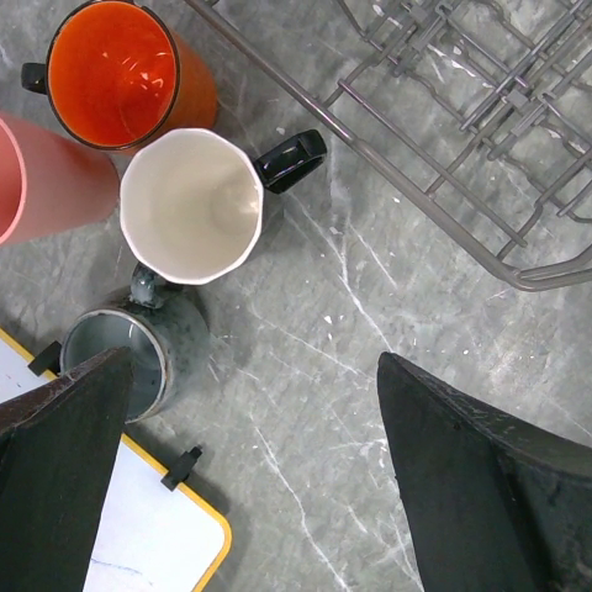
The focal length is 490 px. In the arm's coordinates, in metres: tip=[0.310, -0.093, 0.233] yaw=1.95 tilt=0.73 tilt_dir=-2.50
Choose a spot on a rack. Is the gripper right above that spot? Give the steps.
Rack: at (577, 218)
Where the gripper would land: (331, 276)
Gap right in the image ≈ 0.162 m
Gap up in the image ≈ 0.043 m
Image right, in the arm's axes = (cos(yaw), sin(yaw)) = (cos(1.95), sin(1.95)) = (-0.370, 0.929)
Image up, in the arm's axes = (-sin(yaw), cos(yaw)) = (-0.929, -0.370)
Move = gap right * image right + gap up * image up = 0.162 * (-0.370, 0.929) + 0.043 * (-0.929, -0.370) = (-0.100, 0.135) m
Target = tip + move = (0.310, -0.093) + (-0.100, 0.135) = (0.210, 0.042) m
Distance to move = sqrt((-0.100)^2 + 0.135^2) = 0.168 m
Lined up (within 0.02 m)? 0.168 >= 0.02, so no
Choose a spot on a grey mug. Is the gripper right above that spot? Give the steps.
Grey mug: at (148, 317)
Where the gripper would land: (331, 276)
Gap right in the image ≈ -0.110 m
Gap up in the image ≈ -0.021 m
Image right, in the arm's axes = (cos(yaw), sin(yaw)) = (cos(1.95), sin(1.95)) = (-0.370, 0.929)
Image up, in the arm's axes = (-sin(yaw), cos(yaw)) = (-0.929, -0.370)
Move = gap right * image right + gap up * image up = -0.110 * (-0.370, 0.929) + (-0.021) * (-0.929, -0.370) = (0.060, -0.094) m
Target = tip + move = (0.310, -0.093) + (0.060, -0.094) = (0.370, -0.187) m
Distance to move = sqrt(0.060^2 + (-0.094)^2) = 0.112 m
Lined up (within 0.02 m)? 0.112 >= 0.02, so no
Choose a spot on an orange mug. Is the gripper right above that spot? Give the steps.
Orange mug: at (120, 79)
Where the gripper would land: (331, 276)
Gap right in the image ≈ -0.155 m
Gap up in the image ≈ 0.144 m
Image right, in the arm's axes = (cos(yaw), sin(yaw)) = (cos(1.95), sin(1.95)) = (-0.370, 0.929)
Image up, in the arm's axes = (-sin(yaw), cos(yaw)) = (-0.929, -0.370)
Move = gap right * image right + gap up * image up = -0.155 * (-0.370, 0.929) + 0.144 * (-0.929, -0.370) = (-0.076, -0.197) m
Target = tip + move = (0.310, -0.093) + (-0.076, -0.197) = (0.234, -0.290) m
Distance to move = sqrt((-0.076)^2 + (-0.197)^2) = 0.211 m
Lined up (within 0.02 m)? 0.211 >= 0.02, so no
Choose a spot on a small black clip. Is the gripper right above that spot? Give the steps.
Small black clip: at (183, 465)
Where the gripper would land: (331, 276)
Gap right in the image ≈ -0.113 m
Gap up in the image ≈ -0.154 m
Image right, in the arm's axes = (cos(yaw), sin(yaw)) = (cos(1.95), sin(1.95)) = (-0.370, 0.929)
Image up, in the arm's axes = (-sin(yaw), cos(yaw)) = (-0.929, -0.370)
Move = gap right * image right + gap up * image up = -0.113 * (-0.370, 0.929) + (-0.154) * (-0.929, -0.370) = (0.185, -0.048) m
Target = tip + move = (0.310, -0.093) + (0.185, -0.048) = (0.495, -0.141) m
Distance to move = sqrt(0.185^2 + (-0.048)^2) = 0.191 m
Lined up (within 0.02 m)? 0.191 >= 0.02, so no
